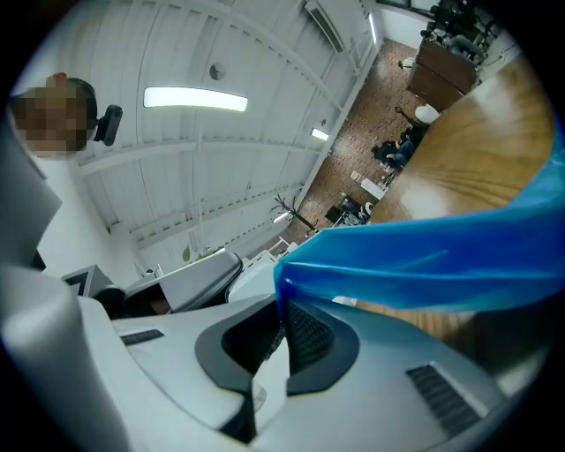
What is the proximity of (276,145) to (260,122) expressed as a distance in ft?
1.947

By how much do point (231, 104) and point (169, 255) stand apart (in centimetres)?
288.0

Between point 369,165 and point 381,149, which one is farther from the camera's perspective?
point 369,165

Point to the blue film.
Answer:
(423, 261)

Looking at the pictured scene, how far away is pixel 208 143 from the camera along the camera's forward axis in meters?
1.485

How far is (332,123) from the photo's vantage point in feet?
11.907

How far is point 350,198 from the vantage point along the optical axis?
13.806 feet

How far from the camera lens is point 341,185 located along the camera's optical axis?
4.290m

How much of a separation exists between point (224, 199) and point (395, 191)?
2811mm

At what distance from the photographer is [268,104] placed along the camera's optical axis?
1.858 metres

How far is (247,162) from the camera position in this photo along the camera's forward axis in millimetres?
2493

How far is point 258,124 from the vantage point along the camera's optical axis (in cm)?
203.6

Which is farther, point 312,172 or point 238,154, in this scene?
point 312,172

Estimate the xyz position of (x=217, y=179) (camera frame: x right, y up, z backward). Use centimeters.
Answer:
(-115.1, 82.6, -220.6)

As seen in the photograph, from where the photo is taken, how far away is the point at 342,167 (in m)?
4.021

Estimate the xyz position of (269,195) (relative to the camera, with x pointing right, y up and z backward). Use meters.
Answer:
(-0.338, 0.863, -3.793)

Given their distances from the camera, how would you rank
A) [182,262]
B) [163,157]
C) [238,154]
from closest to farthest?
[163,157] < [238,154] < [182,262]

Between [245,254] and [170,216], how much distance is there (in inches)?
110.81
